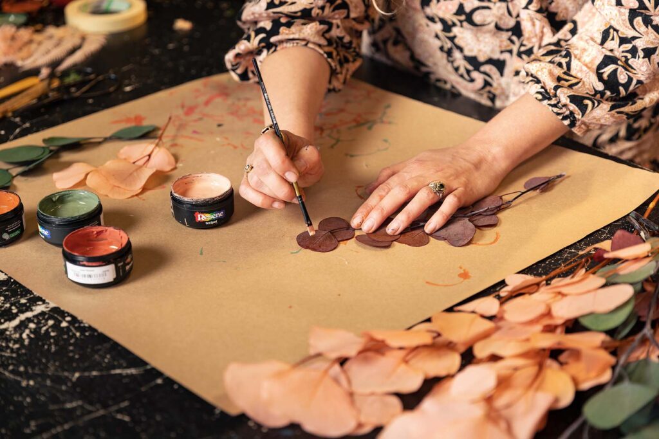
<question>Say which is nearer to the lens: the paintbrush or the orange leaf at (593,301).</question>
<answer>orange leaf</answer>
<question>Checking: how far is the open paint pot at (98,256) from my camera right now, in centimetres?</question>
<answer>97.6</answer>
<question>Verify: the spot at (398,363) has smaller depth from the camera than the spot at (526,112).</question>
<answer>yep</answer>
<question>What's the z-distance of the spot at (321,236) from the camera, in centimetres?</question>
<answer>107.4</answer>
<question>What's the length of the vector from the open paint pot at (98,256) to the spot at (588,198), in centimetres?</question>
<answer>50.5</answer>
